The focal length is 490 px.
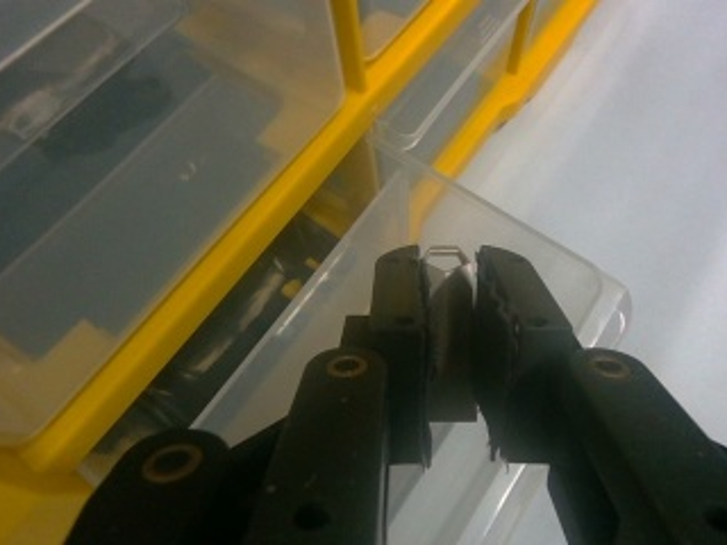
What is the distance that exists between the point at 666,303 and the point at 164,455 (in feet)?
0.774

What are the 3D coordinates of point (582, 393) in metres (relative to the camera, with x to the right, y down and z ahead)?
(0.029, 0.016, 0.064)

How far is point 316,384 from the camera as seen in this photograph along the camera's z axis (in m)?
0.069

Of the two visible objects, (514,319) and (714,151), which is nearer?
(514,319)

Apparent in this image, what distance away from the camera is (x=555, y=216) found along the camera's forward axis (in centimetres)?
24.8

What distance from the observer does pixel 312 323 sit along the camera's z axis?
141 mm

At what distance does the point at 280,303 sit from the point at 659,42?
10.70 inches

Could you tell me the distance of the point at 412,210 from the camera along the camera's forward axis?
0.158 metres

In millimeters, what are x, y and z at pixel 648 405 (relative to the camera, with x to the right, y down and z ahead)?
(37, 17, 60)

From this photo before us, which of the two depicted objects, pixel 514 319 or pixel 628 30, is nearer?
pixel 514 319

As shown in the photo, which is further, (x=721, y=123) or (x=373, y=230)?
(x=721, y=123)

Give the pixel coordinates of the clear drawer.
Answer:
[555, 282]

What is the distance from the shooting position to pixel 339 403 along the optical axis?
65 millimetres

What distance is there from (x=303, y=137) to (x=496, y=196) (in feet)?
0.503

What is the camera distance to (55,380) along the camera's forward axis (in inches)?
4.29

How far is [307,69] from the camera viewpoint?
0.124 meters

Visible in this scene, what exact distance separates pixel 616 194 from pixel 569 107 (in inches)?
2.35

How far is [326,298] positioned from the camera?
142 millimetres
